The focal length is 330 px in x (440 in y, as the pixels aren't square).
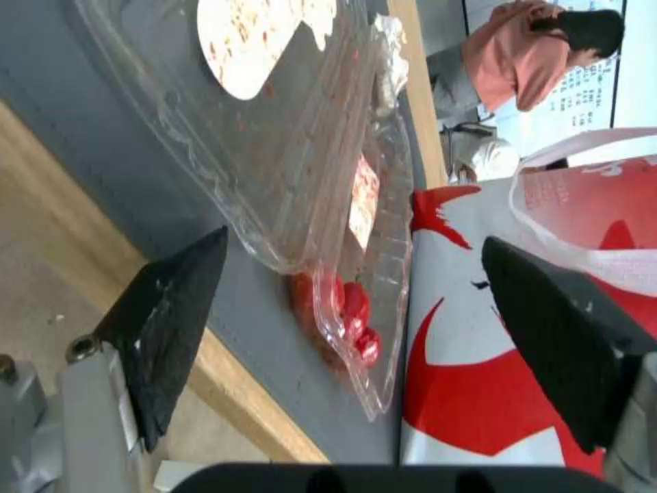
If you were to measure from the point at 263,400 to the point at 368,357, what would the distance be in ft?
0.23

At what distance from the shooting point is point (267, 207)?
0.517 feet

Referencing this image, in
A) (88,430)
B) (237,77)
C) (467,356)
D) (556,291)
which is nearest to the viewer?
(88,430)

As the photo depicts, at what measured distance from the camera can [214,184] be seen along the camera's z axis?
130 mm

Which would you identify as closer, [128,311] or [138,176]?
[128,311]

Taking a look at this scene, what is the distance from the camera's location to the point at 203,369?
12.1 cm

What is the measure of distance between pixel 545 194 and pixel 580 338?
26.0 cm

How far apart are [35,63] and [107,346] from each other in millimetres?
55

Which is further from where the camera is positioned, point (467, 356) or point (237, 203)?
point (467, 356)

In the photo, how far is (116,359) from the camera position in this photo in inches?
2.78

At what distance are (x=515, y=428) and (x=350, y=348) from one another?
0.551 feet

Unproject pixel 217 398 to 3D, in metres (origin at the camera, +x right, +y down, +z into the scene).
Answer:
(-0.045, 0.047, 0.136)

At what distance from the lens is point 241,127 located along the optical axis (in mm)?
146

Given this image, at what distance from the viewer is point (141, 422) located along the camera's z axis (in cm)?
7.4

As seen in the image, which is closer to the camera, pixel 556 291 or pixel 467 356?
pixel 556 291

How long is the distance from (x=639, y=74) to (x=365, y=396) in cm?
305.0

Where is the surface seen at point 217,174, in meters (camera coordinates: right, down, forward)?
(-0.043, -0.021, 0.131)

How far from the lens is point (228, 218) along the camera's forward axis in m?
0.14

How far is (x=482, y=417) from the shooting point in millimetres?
258

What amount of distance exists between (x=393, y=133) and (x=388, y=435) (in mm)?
195

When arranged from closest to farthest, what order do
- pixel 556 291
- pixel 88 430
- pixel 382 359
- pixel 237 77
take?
pixel 88 430
pixel 556 291
pixel 237 77
pixel 382 359

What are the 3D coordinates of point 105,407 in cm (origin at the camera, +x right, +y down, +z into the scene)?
(-4.2, 2.3, 6.3)

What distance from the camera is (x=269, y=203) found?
0.16m
